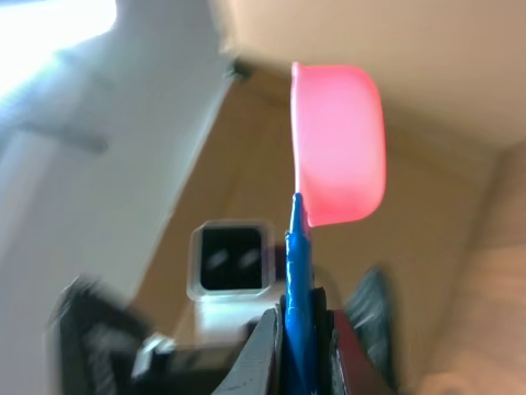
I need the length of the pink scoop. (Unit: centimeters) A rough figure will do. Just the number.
6
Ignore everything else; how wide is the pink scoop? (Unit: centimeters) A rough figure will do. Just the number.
3
